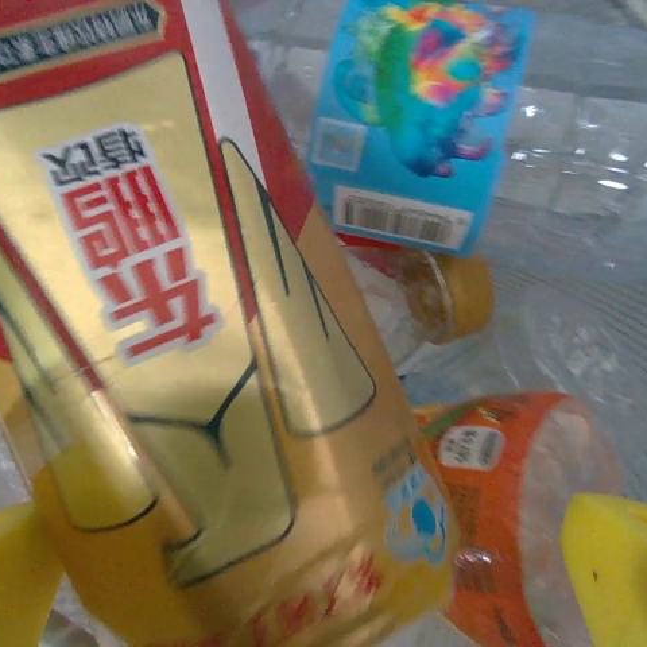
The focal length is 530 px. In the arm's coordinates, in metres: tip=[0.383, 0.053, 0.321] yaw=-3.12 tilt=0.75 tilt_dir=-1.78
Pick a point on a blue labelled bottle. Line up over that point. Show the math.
Blue labelled bottle: pixel (421, 121)
Going straight down, the gripper lands at: (313, 523)
Error right in the image ~ 0.031 m
Error up in the image ~ 0.094 m
Image right, in the arm's axes = (cos(yaw), sin(yaw)) = (cos(-3.12), sin(-3.12)) = (-1.000, -0.022)
Image up, in the arm's axes = (-sin(yaw), cos(yaw)) = (0.022, -1.000)
Move = error right * image right + error up * image up = 0.031 * (-1.000, -0.022) + 0.094 * (0.022, -1.000) = (-0.029, -0.095) m
New position = tip + move = (0.383, 0.053) + (-0.029, -0.095) = (0.354, -0.042) m
Distance to move = sqrt((-0.029)**2 + (-0.095)**2) = 0.099 m
Lined up to begin with (within 0.02 m)? 0.099 >= 0.02, so no
